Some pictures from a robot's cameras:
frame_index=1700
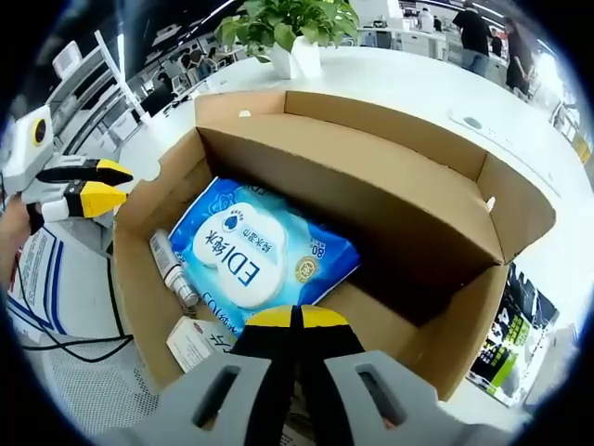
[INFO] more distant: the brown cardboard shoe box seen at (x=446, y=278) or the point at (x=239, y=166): The point at (x=239, y=166)
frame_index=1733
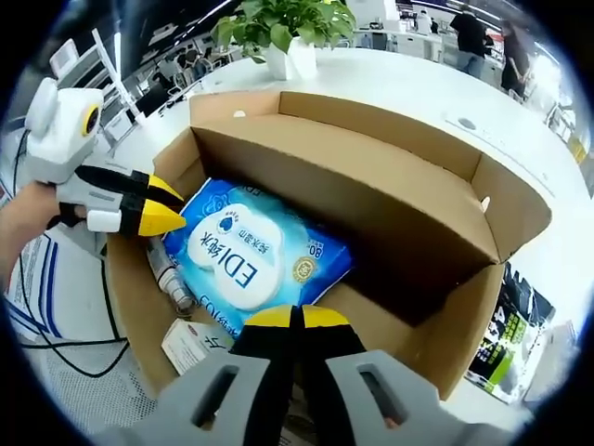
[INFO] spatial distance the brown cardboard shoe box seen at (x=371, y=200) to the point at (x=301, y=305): 3 in
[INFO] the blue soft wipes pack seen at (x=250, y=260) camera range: 6 in
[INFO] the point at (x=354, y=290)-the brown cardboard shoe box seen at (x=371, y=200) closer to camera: The brown cardboard shoe box seen at (x=371, y=200)
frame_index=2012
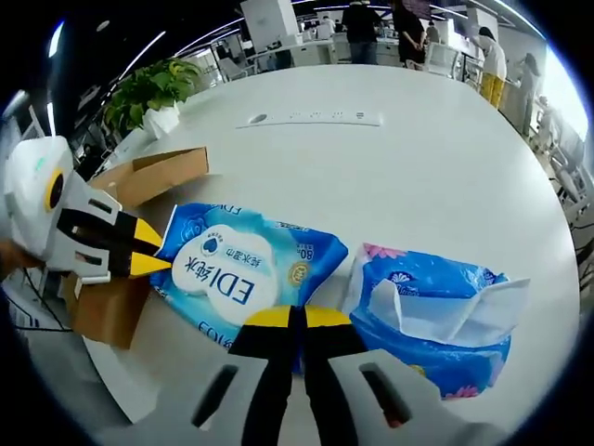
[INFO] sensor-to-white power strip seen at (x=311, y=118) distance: 13 in
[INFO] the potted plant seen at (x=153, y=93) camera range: 15 in
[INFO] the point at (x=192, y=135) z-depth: 17 in
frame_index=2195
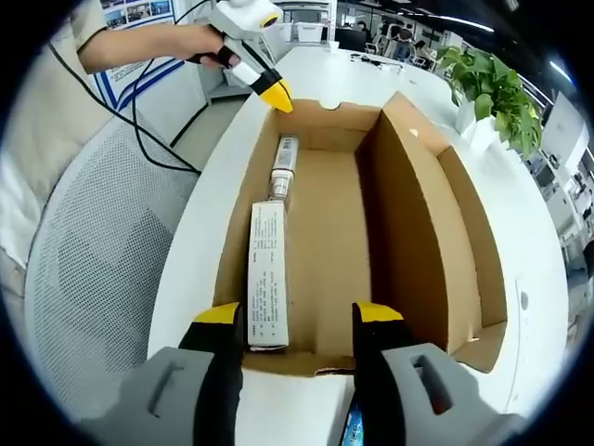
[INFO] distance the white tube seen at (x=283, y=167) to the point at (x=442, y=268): 8 in
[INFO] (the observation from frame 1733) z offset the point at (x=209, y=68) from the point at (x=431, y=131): 139 in
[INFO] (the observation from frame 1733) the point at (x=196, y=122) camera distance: 8 in
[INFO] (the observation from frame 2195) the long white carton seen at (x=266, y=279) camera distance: 5 in
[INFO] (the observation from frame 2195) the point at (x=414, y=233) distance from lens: 6 in
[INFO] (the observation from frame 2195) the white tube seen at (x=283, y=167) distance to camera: 9 in
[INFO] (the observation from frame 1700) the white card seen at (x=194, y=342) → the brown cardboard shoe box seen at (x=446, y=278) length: 6 in
